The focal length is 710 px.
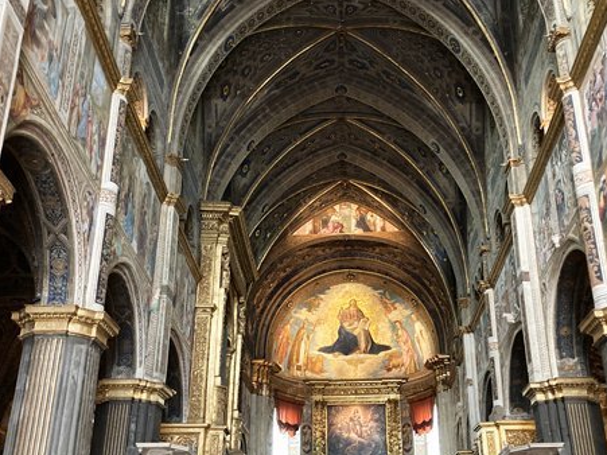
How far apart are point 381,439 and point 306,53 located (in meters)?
20.8

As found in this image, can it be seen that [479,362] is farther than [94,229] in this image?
Yes

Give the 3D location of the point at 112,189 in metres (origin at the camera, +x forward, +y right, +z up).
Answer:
(13.56, -3.59, 0.71)

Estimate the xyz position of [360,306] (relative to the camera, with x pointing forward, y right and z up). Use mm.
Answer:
(39488, 3150, -4387)

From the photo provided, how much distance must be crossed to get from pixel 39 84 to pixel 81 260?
3149 mm

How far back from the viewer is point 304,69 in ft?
84.9

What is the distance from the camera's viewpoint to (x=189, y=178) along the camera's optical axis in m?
22.1

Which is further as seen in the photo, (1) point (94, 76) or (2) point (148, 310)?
(2) point (148, 310)

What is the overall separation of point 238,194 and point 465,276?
31.2 ft

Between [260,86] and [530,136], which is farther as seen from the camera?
[260,86]

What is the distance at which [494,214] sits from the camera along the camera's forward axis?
2266 cm

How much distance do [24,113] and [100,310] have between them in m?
3.63

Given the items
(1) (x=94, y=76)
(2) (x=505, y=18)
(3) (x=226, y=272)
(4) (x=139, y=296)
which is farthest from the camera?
(3) (x=226, y=272)

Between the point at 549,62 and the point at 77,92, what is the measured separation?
1015cm

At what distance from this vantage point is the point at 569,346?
1567cm

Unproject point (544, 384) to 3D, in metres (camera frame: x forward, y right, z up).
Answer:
(15.28, 5.25, -3.42)

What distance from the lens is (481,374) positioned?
982 inches

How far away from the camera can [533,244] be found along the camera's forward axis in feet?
56.8

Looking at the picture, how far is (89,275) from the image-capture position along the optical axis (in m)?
12.5

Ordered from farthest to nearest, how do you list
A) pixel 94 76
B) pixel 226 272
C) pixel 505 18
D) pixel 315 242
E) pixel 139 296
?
pixel 315 242 → pixel 226 272 → pixel 505 18 → pixel 139 296 → pixel 94 76

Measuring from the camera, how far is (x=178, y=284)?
1965 centimetres

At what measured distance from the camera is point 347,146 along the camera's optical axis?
3057 centimetres

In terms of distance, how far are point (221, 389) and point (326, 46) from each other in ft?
40.3
